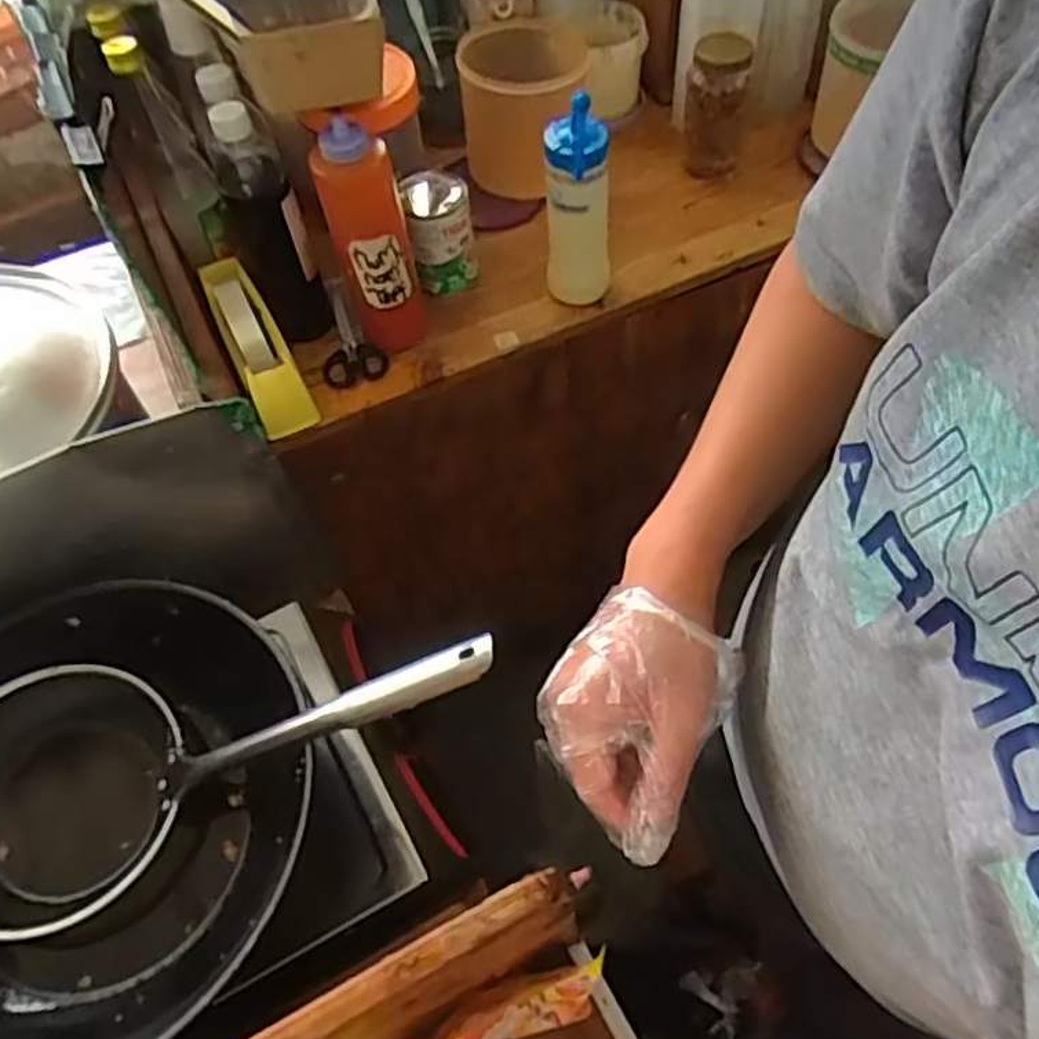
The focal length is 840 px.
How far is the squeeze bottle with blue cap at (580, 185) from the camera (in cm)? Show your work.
Endpoints: (578, 89), (580, 307)
Real size ~ 21.4 cm
Size in the image = sqrt((580 - 578)**2 + (307 - 89)**2) = 218 px
Depth = focal length * real size / size in the image = 840 * 21.4 / 218 = 82.5 cm
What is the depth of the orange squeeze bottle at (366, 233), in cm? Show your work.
Endpoints: (336, 116), (407, 350)
Real size ~ 23.5 cm
Size in the image = sqrt((407 - 336)**2 + (350 - 116)**2) = 245 px
Depth = focal length * real size / size in the image = 840 * 23.5 / 245 = 80.6 cm
